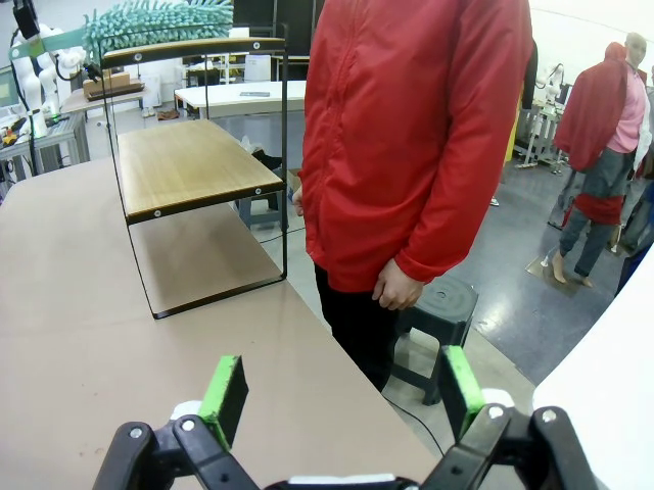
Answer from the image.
Of the spot at (x=150, y=70) and the spot at (x=285, y=398), which has the smaller depth? Reply in plain English. The spot at (x=285, y=398) is the nearer one.
Less than 99 centimeters between the lens and the spot at (x=469, y=155)? Yep.
closer one? the spot at (x=179, y=392) / the spot at (x=535, y=279)
Reply in plain English. I'd say the spot at (x=179, y=392).
Compared with the spot at (x=182, y=399), is the spot at (x=402, y=225) farther from the camera? Yep.
